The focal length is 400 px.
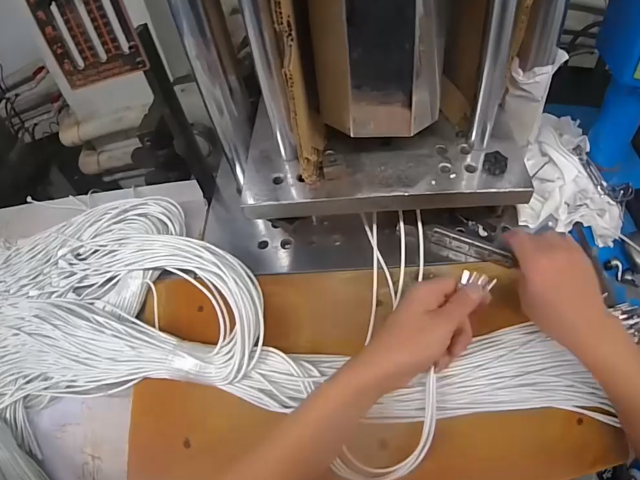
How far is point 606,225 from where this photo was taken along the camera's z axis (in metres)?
0.416

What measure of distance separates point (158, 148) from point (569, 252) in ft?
1.931

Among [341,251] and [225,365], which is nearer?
[225,365]

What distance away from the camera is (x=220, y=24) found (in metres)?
0.341

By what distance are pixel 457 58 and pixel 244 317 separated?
0.346 meters

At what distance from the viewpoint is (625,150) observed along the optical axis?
0.409m

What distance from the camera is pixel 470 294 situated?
329 millimetres

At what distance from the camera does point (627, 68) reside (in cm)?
30.8

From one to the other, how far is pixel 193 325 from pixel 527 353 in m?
0.360

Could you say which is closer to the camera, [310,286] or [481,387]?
[481,387]

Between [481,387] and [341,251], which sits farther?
[341,251]

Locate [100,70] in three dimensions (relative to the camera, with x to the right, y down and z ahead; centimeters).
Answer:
(-23.2, -17.6, 34.6)

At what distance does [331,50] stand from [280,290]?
0.909 ft

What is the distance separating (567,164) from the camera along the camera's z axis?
44.3 cm

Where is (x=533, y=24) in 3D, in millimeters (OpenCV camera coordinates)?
(208, -214, 312)

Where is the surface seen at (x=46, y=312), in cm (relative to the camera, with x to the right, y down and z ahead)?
(-37.0, 9.5, 44.1)

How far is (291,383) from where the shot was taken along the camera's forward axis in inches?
14.09

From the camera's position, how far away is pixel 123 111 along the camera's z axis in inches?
40.79

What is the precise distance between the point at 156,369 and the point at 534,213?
1.552 ft

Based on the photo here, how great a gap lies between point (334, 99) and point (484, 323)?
26.6 cm

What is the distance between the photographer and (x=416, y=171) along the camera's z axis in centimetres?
36.5
